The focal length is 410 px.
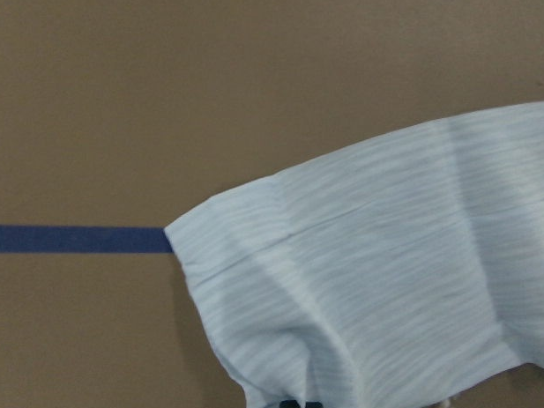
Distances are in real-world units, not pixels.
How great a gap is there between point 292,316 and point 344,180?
62mm

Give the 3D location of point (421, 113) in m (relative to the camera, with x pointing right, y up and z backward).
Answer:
(0.069, 0.042, -0.189)

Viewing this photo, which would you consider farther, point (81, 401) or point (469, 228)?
point (469, 228)

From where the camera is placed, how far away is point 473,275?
0.621 feet

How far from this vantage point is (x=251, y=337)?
16.4cm

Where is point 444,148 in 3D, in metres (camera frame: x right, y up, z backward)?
(0.080, 0.026, -0.190)

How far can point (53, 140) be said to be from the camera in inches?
6.03

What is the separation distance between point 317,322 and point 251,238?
0.04 m

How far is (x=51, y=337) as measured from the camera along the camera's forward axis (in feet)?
0.49

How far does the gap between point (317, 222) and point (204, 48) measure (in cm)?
8.6

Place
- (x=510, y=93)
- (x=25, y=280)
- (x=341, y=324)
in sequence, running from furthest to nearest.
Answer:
(x=510, y=93) > (x=341, y=324) > (x=25, y=280)

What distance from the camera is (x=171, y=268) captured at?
16.1cm

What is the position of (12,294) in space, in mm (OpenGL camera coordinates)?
(-94, -33, -148)

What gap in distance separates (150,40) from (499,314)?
0.20 m

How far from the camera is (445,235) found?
0.613ft

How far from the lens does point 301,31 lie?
17.7cm

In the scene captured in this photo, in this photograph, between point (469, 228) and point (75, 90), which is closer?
point (75, 90)

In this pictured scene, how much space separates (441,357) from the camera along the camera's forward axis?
0.18 metres

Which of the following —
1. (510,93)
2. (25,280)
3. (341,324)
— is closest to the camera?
(25,280)

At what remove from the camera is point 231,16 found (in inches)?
6.70

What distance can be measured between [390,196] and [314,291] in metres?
0.05

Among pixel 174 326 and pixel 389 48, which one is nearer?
pixel 174 326

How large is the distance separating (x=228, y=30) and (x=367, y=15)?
6.4 cm
